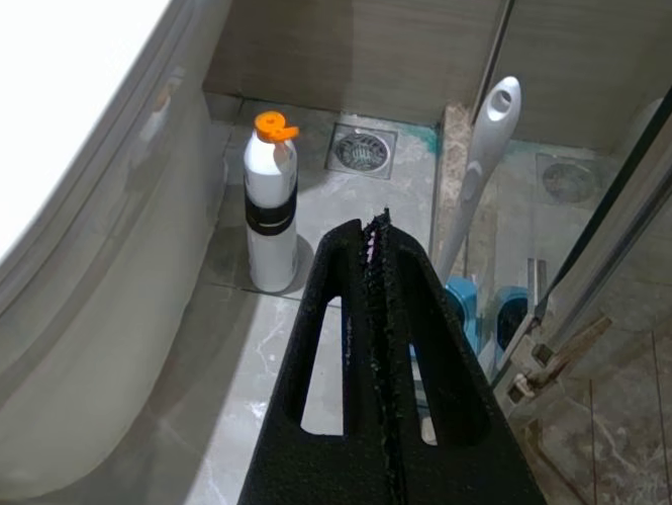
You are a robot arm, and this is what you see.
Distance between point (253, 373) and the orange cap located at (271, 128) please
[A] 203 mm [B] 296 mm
B
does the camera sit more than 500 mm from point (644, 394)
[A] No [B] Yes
B
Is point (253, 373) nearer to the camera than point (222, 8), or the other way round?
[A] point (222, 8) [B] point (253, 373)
A
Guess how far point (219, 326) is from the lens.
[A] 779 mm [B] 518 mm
A
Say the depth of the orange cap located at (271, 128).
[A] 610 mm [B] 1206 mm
A
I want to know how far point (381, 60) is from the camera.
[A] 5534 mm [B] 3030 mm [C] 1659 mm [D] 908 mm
D
